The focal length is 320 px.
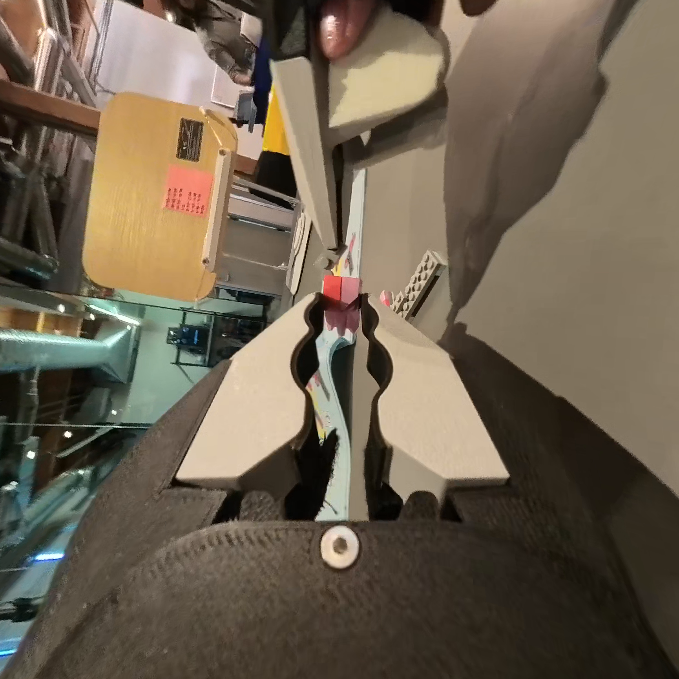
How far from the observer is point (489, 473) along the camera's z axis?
0.065 metres

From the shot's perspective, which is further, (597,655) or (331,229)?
(331,229)

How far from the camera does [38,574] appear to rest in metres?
4.050

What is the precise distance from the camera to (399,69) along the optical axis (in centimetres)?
10.3

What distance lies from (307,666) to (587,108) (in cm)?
18.1

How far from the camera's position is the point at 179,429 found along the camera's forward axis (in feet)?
0.246

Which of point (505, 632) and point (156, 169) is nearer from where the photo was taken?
point (505, 632)

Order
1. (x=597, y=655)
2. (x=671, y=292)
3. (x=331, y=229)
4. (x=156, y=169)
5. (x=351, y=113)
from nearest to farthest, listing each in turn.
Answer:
1. (x=597, y=655)
2. (x=671, y=292)
3. (x=351, y=113)
4. (x=331, y=229)
5. (x=156, y=169)

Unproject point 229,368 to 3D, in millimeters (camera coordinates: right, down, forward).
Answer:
(-32, 8, 92)

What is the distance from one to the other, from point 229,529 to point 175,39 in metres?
6.525

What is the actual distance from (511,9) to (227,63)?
3.341 m

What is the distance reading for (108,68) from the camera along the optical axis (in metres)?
4.130

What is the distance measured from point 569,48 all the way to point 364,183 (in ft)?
0.725

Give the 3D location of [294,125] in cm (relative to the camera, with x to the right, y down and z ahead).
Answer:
(-1.6, -7.7, 11.3)

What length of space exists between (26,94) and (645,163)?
3.751m

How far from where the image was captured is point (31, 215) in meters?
3.012

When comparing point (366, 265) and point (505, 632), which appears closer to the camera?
point (505, 632)

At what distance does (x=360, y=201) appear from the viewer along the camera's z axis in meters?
0.339

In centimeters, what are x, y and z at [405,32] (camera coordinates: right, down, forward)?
(2.2, -10.0, 10.0)

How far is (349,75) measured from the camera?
107 mm

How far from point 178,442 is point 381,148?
13.9 centimetres

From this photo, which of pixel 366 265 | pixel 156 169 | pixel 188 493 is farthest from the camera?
pixel 156 169

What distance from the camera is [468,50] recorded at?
0.637 ft
